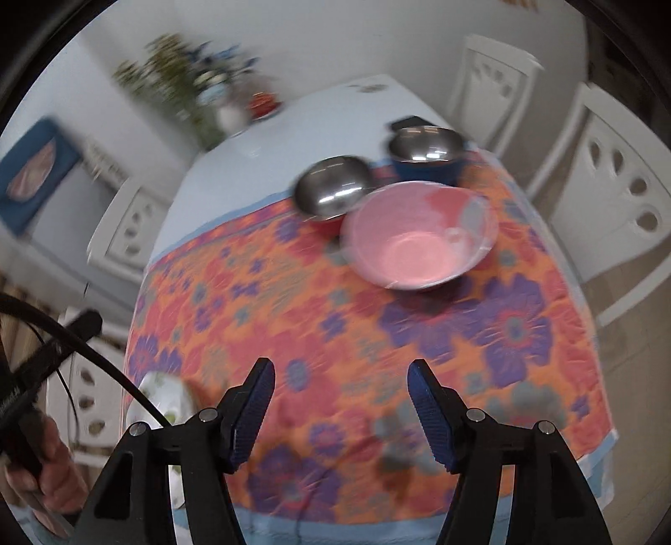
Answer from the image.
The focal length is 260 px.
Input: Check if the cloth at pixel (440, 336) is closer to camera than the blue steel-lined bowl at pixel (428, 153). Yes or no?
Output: yes
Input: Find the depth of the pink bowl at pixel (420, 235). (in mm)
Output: It's about 298 mm away.
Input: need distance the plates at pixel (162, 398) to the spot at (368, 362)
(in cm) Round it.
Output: About 30 cm, straight-line.
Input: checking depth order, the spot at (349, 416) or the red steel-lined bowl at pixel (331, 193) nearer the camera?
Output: The spot at (349, 416), I think.
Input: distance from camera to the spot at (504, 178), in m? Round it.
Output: Around 0.30 m.
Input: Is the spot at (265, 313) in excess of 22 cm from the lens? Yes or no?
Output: yes
